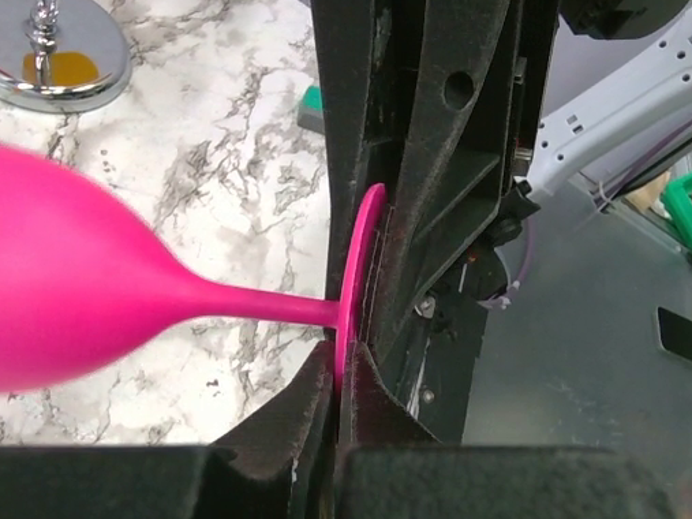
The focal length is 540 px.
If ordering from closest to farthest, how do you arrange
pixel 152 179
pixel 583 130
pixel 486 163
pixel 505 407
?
pixel 486 163
pixel 583 130
pixel 152 179
pixel 505 407

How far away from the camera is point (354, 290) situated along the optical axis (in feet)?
0.460

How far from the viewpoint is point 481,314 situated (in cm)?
59.9

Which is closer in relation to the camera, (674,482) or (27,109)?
(27,109)

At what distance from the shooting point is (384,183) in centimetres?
16.5

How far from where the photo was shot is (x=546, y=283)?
679mm

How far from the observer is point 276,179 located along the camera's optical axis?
56.5cm

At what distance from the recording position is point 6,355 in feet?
0.477

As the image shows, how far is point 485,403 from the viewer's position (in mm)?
544

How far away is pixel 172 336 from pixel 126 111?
231 mm

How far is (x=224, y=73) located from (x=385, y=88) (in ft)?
1.628

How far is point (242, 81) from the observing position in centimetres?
61.0

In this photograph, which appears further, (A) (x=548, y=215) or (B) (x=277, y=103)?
(A) (x=548, y=215)

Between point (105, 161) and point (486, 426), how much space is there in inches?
17.40

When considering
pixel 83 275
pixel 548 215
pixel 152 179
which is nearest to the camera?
pixel 83 275

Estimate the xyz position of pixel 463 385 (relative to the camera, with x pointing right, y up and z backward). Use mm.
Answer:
(121, -130, -541)

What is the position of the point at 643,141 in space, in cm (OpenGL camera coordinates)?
(40.9, 16.2, -72.3)

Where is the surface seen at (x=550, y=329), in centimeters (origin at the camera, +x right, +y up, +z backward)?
(25.1, -8.6, -64.1)

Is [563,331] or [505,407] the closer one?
[505,407]

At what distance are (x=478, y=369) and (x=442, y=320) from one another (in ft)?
0.214

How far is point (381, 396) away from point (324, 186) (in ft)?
1.642

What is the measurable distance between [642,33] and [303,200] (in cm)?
37.0

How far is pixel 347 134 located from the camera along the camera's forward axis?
0.154m
